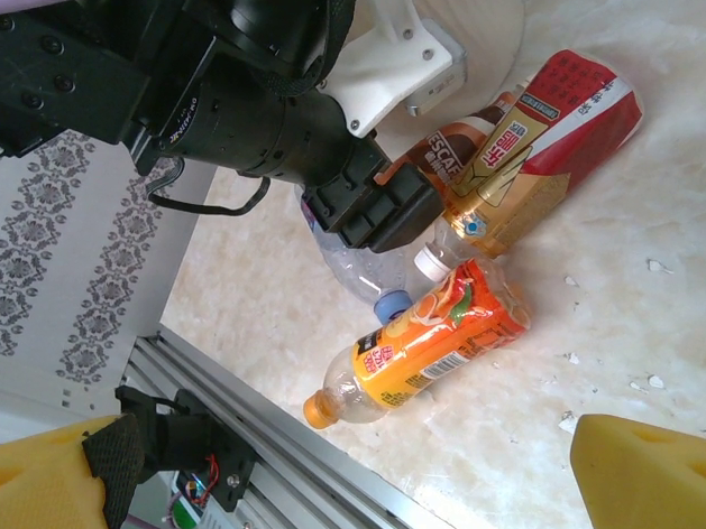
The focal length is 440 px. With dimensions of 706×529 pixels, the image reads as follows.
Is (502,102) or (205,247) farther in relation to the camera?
(205,247)

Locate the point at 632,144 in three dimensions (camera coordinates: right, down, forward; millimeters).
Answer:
(197, -85, 309)

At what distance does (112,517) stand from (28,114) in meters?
0.152

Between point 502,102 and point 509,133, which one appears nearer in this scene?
point 509,133

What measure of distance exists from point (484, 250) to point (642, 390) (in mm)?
131

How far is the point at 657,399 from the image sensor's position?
257 mm

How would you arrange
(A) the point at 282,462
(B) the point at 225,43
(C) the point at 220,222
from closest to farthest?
1. (B) the point at 225,43
2. (A) the point at 282,462
3. (C) the point at 220,222

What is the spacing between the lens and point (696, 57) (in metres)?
0.298

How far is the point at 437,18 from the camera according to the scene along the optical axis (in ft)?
1.042

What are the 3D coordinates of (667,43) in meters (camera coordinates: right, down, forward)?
(0.224, -0.158, 0.314)

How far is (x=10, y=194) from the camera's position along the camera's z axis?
0.627 meters

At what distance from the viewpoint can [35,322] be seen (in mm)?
670

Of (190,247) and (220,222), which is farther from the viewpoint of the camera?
(190,247)

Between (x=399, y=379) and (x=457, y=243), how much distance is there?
108mm

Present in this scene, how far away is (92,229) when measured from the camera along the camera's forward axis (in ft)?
2.309

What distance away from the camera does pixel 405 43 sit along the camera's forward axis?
0.235 m

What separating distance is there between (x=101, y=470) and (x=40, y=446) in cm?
1.1

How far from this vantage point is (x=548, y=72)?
0.296 metres

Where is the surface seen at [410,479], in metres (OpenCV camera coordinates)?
(0.046, 0.171, 0.348)

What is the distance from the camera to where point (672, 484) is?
0.065 m

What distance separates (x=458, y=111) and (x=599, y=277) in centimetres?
17.8

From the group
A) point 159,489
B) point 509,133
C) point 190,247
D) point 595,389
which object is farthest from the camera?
point 190,247

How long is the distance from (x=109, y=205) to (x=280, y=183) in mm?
316
